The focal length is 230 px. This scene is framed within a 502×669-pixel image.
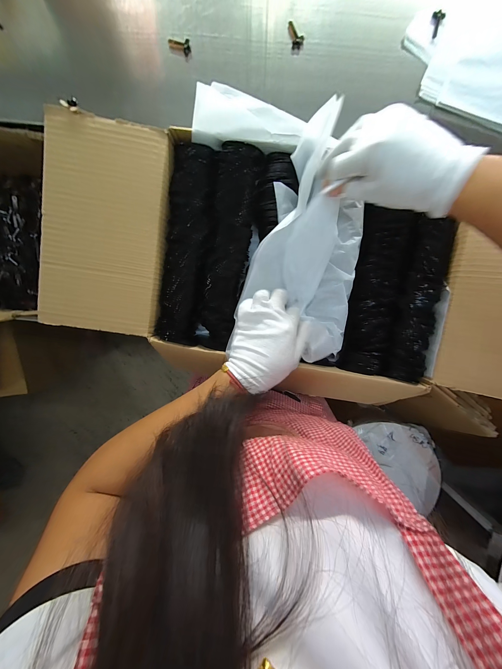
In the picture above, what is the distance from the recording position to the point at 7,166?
0.461 meters

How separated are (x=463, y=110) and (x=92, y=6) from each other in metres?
0.798

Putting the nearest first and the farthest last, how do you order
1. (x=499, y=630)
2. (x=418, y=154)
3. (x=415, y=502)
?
(x=499, y=630) < (x=418, y=154) < (x=415, y=502)

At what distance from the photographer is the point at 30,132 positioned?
0.342 metres

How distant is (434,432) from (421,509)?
654 mm

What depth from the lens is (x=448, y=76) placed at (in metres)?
0.300

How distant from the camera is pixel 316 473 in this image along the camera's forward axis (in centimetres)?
16.7

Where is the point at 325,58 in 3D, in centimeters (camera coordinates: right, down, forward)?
(10.1, -37.4, 31.3)

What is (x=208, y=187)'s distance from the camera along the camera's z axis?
315 millimetres

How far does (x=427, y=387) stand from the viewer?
32.0 cm

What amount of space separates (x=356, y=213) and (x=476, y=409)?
680 millimetres

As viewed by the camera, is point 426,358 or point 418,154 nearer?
point 418,154

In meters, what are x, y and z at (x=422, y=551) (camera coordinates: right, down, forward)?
(0.110, 0.139, 0.148)

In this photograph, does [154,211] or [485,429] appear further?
[485,429]

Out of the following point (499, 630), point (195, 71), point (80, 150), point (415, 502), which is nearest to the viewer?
point (499, 630)

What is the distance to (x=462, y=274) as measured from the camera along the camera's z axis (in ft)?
0.987

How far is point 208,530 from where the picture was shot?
0.155 m

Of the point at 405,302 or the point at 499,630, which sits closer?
the point at 499,630

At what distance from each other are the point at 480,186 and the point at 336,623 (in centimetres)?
33.7

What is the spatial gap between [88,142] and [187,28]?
0.672 feet

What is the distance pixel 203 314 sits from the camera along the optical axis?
0.336 m

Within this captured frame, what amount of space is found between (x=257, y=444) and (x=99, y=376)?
1.509 meters

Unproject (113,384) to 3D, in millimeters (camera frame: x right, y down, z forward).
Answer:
(-882, 320, 1482)
